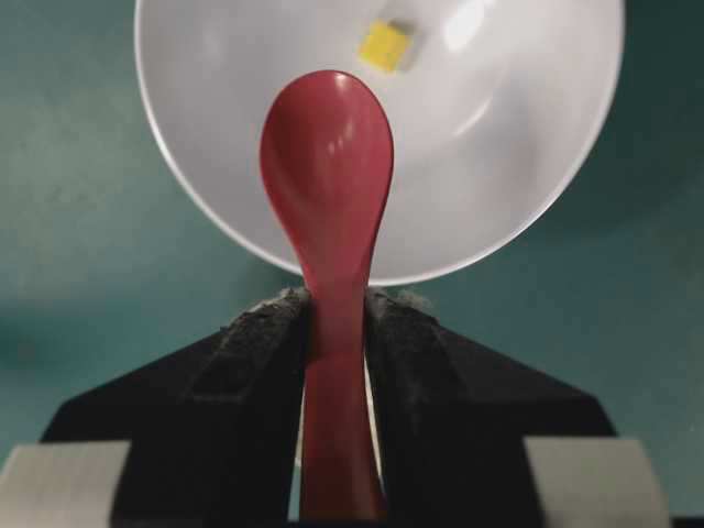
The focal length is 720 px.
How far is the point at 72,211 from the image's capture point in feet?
1.067

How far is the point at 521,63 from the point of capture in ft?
0.773

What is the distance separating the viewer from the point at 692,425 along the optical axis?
28.0 centimetres

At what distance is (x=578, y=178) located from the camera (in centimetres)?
26.1

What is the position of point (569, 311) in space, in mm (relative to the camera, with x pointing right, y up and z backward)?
(86, -15, -279)

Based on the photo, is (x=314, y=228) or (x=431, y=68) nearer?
(x=314, y=228)

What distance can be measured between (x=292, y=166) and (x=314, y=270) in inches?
1.10

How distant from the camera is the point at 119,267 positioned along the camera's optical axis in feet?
1.077

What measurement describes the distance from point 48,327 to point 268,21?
194 mm

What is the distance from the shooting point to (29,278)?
0.345 metres

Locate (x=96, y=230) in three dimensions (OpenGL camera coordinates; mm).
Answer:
(-114, 20, -325)

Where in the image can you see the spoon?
(327, 154)

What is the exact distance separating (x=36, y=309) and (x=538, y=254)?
0.239m

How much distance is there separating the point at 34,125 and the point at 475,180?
198mm

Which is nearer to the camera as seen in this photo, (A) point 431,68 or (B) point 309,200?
(B) point 309,200

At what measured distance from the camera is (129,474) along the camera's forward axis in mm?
74

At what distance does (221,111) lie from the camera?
0.796 ft

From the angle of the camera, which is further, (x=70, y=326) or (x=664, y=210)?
(x=70, y=326)
